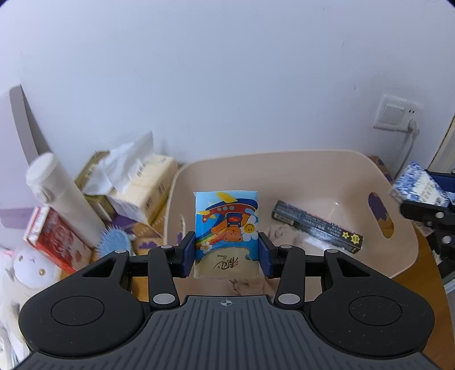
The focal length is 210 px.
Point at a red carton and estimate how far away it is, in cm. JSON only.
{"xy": [54, 238], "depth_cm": 22.3}
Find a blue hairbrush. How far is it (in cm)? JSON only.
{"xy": [115, 242], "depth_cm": 31.2}
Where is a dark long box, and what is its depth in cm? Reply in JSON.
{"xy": [317, 226], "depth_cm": 32.4}
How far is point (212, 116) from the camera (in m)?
0.368
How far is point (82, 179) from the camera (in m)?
0.360
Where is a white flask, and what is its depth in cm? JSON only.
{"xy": [61, 196], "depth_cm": 23.6}
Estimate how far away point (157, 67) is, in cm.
28.3
